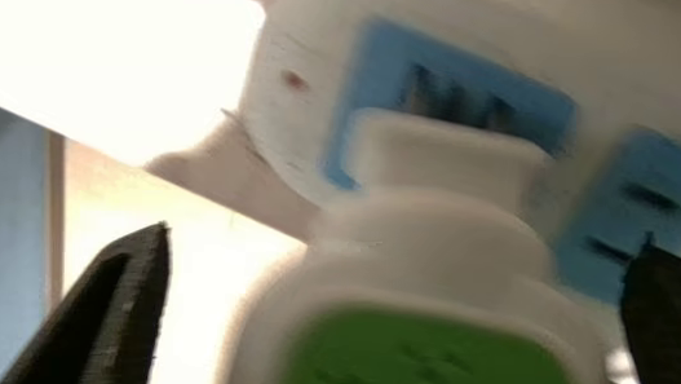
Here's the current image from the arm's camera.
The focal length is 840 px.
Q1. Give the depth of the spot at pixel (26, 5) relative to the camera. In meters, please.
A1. 0.190 meters

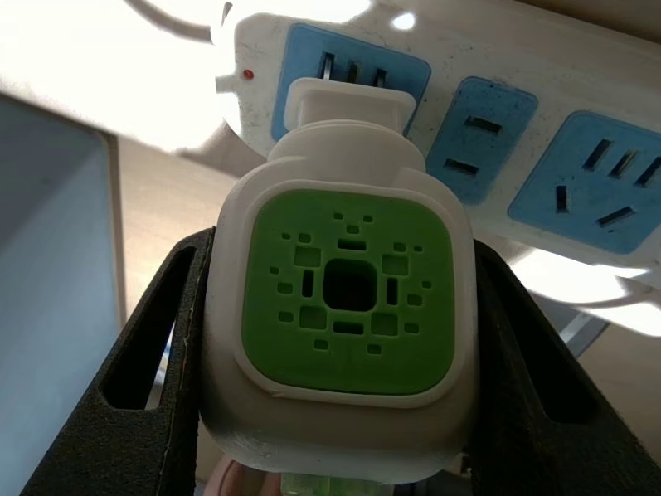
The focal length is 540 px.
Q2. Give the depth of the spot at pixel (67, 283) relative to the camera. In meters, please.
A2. 1.203 meters

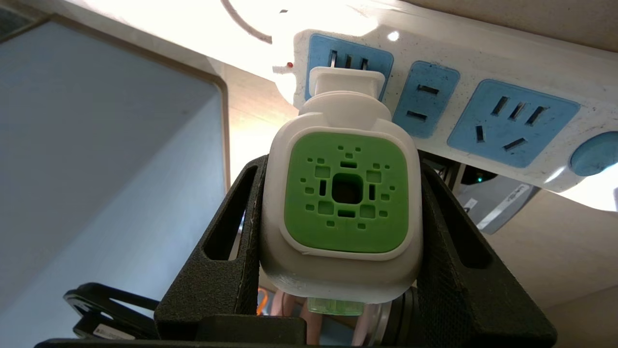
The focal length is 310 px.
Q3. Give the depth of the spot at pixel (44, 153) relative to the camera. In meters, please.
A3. 0.883 meters

